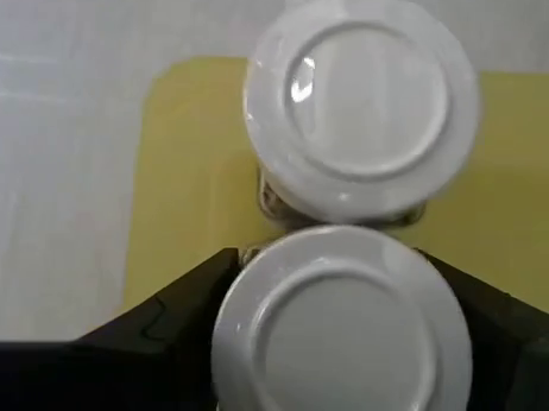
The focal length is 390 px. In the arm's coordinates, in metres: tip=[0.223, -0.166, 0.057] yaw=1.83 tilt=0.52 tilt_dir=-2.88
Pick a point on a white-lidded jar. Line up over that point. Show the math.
White-lidded jar: at (339, 333)
Where the gripper would land: (323, 267)
Gap right in the picture ≈ -0.001 m
Gap up in the picture ≈ -0.011 m
Picture right, in the arm's axes = (cos(yaw), sin(yaw)) = (cos(1.83), sin(1.83)) = (-0.256, 0.967)
Picture up, in the arm's axes = (-sin(yaw), cos(yaw)) = (-0.967, -0.256)
Move = gap right · picture right + gap up · picture up = -0.001 · (-0.256, 0.967) + (-0.011) · (-0.967, -0.256) = (0.011, 0.002) m
Target = tip + move = (0.223, -0.166) + (0.011, 0.002) = (0.234, -0.164) m
Distance to move = √(0.011² + 0.002²) = 0.011 m
Lined up to begin with (within 0.02 m)? 0.011 < 0.02, so yes
